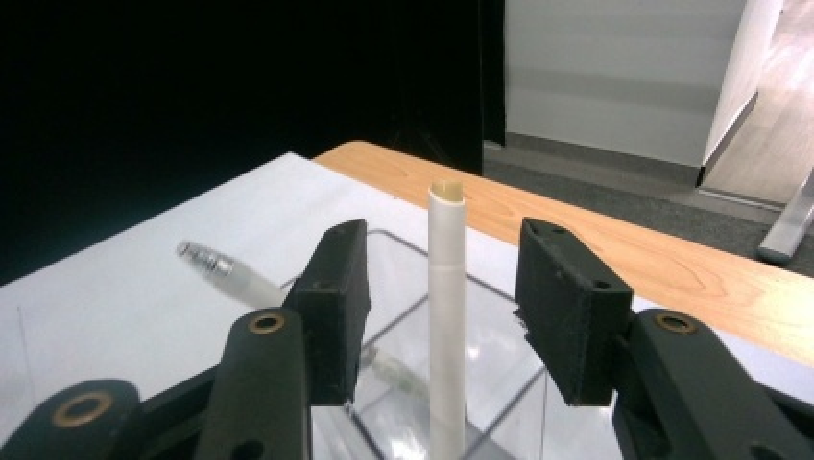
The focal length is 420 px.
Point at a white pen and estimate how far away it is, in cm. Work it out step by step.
Pixel: (229, 275)
Edge pixels: (220, 290), (238, 261)
Size in pixels = √((238 - 220)² + (290 - 261)²) = 34 px
True size ≈ 1.1 cm
Depth = focal length × true size / size in pixels = 420 × 1.1 / 34 = 13.6 cm
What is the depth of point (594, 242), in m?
0.333
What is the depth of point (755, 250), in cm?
115.8
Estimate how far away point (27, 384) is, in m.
0.272
